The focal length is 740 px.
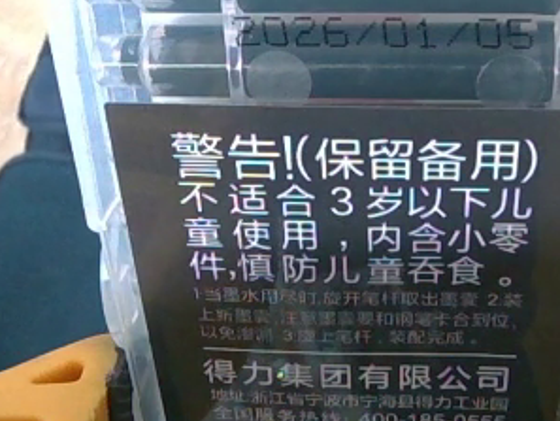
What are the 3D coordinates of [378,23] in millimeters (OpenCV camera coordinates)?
(9, -17, 65)

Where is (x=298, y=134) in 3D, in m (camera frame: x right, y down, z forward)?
(0.002, -0.007, 0.072)

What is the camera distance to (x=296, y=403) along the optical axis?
8.9 cm

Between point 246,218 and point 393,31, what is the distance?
0.081 ft

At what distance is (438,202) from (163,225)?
2.8 cm

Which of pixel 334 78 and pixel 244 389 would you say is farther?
pixel 244 389

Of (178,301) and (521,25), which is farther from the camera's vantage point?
(178,301)

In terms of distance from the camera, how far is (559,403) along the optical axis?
0.08 metres

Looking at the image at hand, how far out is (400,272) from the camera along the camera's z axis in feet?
0.25

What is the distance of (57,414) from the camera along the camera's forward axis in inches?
3.08

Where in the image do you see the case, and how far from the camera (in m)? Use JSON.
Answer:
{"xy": [359, 133], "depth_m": 0.070}

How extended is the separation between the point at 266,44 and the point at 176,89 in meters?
0.01

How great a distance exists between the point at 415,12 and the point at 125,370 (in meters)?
0.05

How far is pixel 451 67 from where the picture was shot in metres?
0.07

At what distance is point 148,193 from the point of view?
78 millimetres

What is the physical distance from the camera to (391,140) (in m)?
0.07

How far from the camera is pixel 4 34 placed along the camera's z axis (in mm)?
625
